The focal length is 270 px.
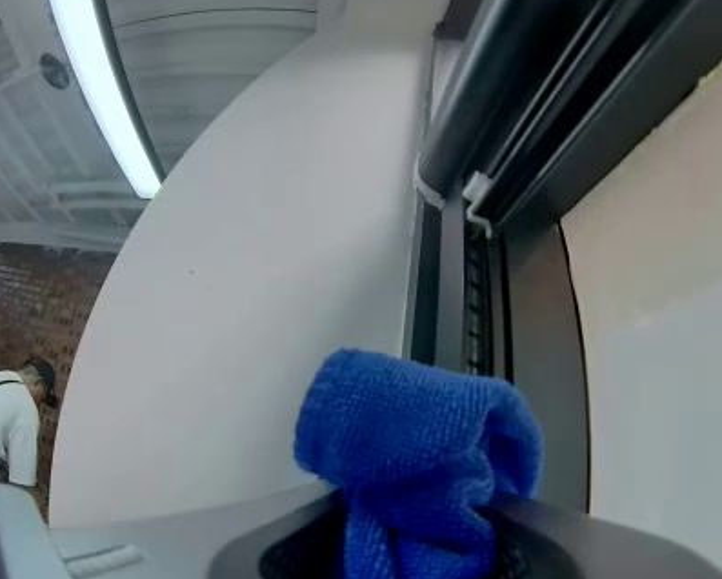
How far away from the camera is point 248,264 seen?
234mm

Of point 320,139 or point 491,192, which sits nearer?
point 491,192

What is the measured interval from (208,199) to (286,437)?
0.237 meters

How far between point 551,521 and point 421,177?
0.215 metres

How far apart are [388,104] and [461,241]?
37.2 cm

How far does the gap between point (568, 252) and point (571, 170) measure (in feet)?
0.178

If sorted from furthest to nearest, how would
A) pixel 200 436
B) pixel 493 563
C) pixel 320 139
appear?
pixel 320 139
pixel 200 436
pixel 493 563

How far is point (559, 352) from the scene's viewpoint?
0.121 metres

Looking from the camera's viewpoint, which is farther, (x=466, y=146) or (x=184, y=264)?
(x=184, y=264)

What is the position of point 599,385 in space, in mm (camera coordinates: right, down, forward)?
(126, 46, 106)

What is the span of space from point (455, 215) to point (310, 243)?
13.5cm

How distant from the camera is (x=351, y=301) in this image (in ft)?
0.748

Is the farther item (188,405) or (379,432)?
(188,405)

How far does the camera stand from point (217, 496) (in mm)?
143

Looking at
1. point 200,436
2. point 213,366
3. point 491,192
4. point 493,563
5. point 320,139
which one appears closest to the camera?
point 493,563

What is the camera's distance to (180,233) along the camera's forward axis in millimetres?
242

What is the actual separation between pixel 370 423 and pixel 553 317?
5.05 inches

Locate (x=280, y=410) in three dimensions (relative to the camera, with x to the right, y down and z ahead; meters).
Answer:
(-0.058, 0.082, 0.178)

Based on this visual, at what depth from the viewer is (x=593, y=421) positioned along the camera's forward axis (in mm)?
101

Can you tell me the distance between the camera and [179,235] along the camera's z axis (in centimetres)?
24.1

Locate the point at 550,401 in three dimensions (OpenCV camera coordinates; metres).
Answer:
(0.093, 0.052, 0.107)

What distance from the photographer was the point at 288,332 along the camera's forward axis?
208mm

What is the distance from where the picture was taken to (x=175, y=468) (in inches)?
5.84
